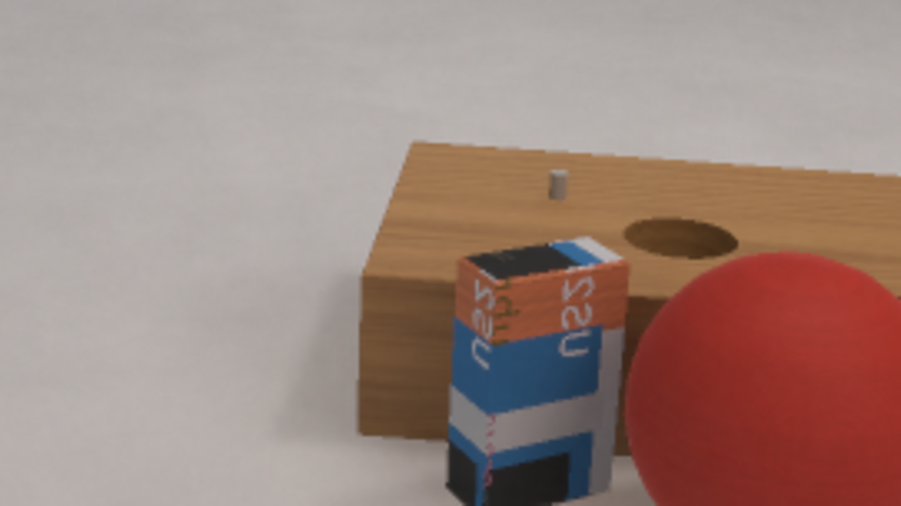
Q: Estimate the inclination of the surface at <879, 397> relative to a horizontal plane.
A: Approximately 62°
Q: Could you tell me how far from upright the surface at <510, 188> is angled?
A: Approximately 90°
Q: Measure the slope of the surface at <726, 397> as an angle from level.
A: Approximately 64°
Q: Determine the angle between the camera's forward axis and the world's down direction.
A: Approximately 69°
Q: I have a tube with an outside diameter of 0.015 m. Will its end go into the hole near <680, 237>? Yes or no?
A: Yes
